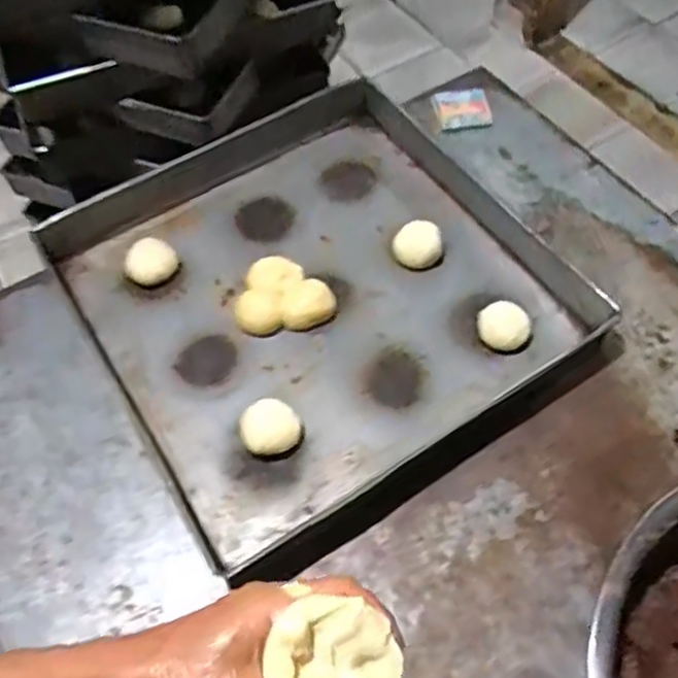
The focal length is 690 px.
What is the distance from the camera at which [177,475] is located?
0.663 m

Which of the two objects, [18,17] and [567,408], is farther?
[18,17]

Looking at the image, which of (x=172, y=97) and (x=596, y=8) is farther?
(x=596, y=8)

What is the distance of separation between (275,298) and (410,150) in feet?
0.962

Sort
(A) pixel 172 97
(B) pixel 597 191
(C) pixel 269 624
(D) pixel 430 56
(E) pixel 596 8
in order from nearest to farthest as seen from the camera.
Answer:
(C) pixel 269 624, (B) pixel 597 191, (A) pixel 172 97, (E) pixel 596 8, (D) pixel 430 56

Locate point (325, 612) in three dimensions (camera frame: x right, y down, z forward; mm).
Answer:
(-7, 145, 365)

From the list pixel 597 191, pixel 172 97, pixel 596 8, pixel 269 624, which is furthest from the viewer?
pixel 596 8

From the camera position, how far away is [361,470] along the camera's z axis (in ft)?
2.167

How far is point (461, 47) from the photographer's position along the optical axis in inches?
91.36

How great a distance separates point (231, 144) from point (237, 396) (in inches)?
13.18

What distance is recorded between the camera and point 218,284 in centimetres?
78.3

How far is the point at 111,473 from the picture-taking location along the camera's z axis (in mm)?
661

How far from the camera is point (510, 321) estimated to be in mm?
706

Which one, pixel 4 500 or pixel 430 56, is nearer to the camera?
pixel 4 500

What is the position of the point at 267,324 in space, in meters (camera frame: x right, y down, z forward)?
(-0.077, -0.016, 0.745)

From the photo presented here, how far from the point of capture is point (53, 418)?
70.7 centimetres

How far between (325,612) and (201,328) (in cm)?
44.0

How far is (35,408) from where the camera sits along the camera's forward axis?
71.7 centimetres

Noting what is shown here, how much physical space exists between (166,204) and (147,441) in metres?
0.318

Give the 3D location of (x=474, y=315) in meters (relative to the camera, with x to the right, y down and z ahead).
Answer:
(0.147, -0.025, 0.749)

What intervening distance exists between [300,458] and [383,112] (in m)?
0.466

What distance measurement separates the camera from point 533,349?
71.4 centimetres

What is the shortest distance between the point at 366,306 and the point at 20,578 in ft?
1.414
